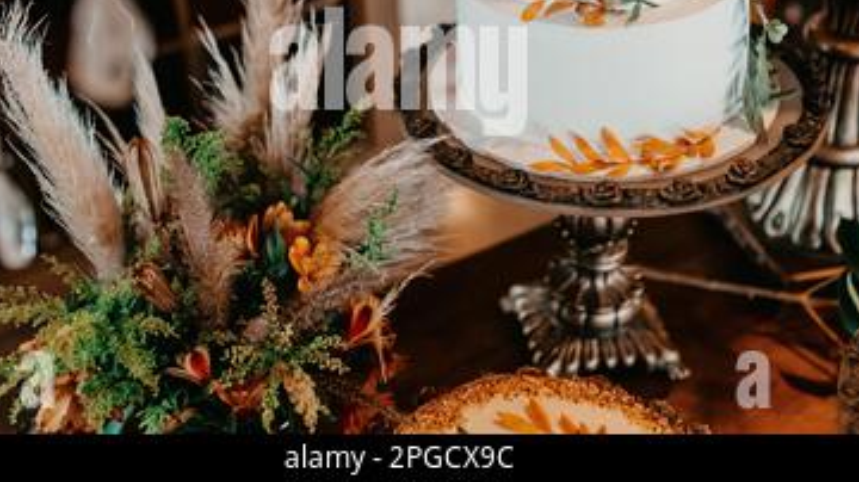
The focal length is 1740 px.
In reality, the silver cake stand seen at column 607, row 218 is 0.3 m wide.
